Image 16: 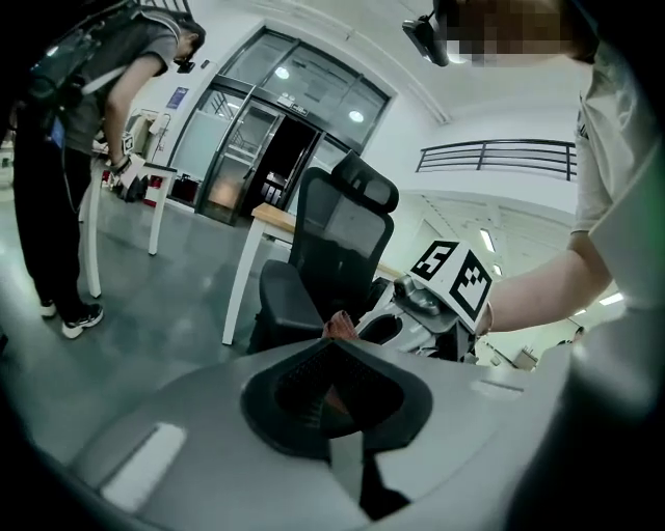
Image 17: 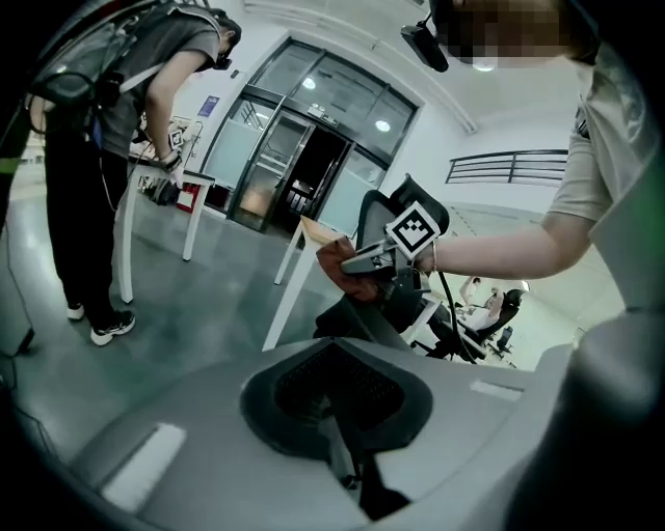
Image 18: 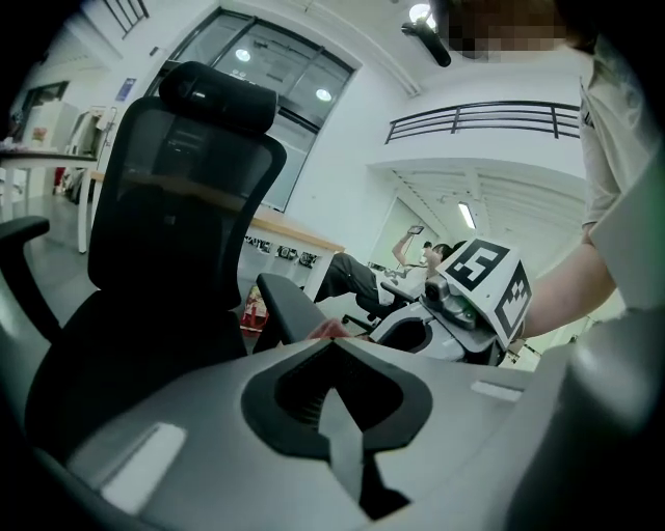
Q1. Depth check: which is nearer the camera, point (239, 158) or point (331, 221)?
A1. Point (239, 158)

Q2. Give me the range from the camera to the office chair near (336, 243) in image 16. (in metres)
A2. 0.62 meters

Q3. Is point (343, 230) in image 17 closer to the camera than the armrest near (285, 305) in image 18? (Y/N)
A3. N

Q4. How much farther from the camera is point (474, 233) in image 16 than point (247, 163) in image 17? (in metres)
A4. 1.04 meters

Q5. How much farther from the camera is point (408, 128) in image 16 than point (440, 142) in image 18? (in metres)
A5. 1.08 meters

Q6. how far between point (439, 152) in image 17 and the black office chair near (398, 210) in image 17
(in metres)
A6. 3.84 meters

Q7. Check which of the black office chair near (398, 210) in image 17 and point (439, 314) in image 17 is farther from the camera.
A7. Point (439, 314) in image 17

